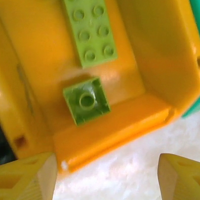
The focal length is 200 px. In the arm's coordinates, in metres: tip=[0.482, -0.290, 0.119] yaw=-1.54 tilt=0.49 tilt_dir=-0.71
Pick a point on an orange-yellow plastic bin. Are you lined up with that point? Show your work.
Orange-yellow plastic bin: at (114, 136)
Spot straight below the gripper: (77, 123)
Offset right in the image ~ 0.024 m
Offset up in the image ~ -0.007 m
Image right, in the arm's axes = (cos(yaw), sin(yaw)) = (cos(-1.54), sin(-1.54)) = (0.031, -1.000)
Image up, in the arm's axes = (-sin(yaw), cos(yaw)) = (1.000, 0.031)
Move = offset right * image right + offset up * image up = 0.024 * (0.031, -1.000) + (-0.007) * (1.000, 0.031) = (-0.006, -0.024) m
New position = tip + move = (0.482, -0.290) + (-0.006, -0.024) = (0.476, -0.314) m
Distance to move = sqrt((-0.006)**2 + (-0.024)**2) = 0.025 m
Lined up (within 0.02 m)? 0.025 >= 0.02, so no
